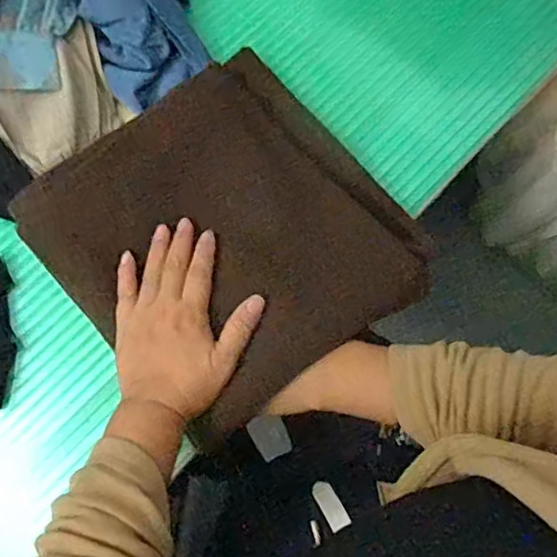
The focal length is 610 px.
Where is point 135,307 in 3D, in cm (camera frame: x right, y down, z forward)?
(-11.3, 2.3, 48.4)

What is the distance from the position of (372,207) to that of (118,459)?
0.288 metres

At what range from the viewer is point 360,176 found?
1.780ft

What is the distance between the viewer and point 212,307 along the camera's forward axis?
1.588ft

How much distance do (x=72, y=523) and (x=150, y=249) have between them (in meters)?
0.224

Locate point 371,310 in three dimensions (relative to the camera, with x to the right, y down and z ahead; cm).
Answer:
(7.5, 2.5, 48.5)

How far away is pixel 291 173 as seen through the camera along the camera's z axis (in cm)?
52.5

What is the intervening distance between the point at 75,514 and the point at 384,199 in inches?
13.71

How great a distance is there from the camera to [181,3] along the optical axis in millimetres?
581

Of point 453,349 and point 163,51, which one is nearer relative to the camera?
point 453,349

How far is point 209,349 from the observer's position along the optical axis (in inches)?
17.91

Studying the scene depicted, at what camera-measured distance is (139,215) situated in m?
0.517

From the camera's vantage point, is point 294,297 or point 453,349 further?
point 294,297

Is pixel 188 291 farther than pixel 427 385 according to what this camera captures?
Yes

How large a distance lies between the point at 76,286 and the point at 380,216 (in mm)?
264

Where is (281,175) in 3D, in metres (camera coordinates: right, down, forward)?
(0.003, -0.089, 0.523)

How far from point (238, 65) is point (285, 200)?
0.481 feet

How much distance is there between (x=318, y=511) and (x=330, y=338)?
132 millimetres

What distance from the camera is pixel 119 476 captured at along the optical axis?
386 millimetres

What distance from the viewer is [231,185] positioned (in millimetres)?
520

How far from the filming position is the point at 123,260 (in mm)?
508

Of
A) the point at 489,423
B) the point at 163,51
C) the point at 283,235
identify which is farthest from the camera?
the point at 163,51

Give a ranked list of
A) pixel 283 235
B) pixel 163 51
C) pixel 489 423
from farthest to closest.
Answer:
pixel 163 51 > pixel 283 235 > pixel 489 423
